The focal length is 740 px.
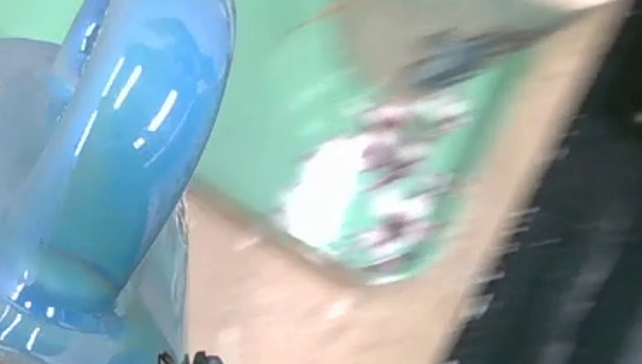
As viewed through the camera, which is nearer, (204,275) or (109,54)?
(109,54)

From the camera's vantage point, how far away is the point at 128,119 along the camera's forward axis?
0.09m

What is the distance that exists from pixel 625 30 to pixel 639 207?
0.12 meters

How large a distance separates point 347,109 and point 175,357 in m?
0.33

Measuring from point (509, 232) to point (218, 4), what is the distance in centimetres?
40.0

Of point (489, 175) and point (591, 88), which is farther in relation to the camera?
point (591, 88)

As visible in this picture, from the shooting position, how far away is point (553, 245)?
1.597 feet

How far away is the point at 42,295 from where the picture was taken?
3.74 inches

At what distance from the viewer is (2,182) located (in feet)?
0.37

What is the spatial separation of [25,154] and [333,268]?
0.32 meters

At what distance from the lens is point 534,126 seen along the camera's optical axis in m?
0.50

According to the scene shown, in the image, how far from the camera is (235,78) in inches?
16.43

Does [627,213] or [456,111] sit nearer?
[456,111]

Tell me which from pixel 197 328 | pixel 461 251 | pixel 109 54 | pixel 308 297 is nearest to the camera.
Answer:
pixel 109 54

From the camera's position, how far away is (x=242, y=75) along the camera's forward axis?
41.9cm

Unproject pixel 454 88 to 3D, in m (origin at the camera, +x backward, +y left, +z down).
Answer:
(-0.474, -0.078, -0.055)

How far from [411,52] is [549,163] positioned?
0.12 metres

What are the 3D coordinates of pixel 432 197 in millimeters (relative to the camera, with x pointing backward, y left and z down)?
(-456, -64, 10)

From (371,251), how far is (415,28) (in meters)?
0.14

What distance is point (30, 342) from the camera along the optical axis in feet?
0.30

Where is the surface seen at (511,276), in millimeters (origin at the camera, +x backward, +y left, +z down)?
(-473, -114, 59)

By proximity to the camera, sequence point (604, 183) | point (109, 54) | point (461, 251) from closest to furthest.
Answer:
point (109, 54), point (461, 251), point (604, 183)

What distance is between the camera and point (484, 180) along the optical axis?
1.569 ft
